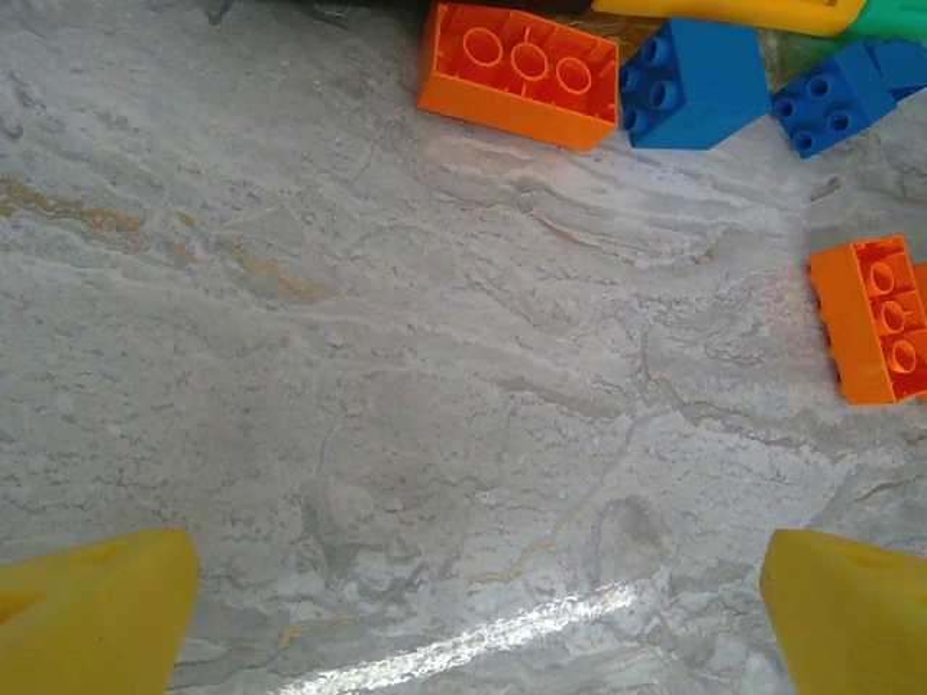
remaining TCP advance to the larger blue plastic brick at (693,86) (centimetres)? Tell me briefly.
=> Looks like 14.0 centimeters.
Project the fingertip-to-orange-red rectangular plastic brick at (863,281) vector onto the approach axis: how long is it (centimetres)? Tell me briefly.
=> Looks like 14.5 centimeters.
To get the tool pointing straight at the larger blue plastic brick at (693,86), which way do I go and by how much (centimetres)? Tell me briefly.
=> That's 7.1 centimeters to the right and 7.0 centimeters up.
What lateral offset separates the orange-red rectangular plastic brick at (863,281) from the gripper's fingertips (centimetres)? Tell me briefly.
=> It's 15.3 centimeters to the right.
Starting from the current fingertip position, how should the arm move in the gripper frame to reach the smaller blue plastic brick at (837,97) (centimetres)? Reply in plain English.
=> 14.1 centimeters to the right, 6.5 centimeters up and 17.4 centimeters forward in the gripper frame.
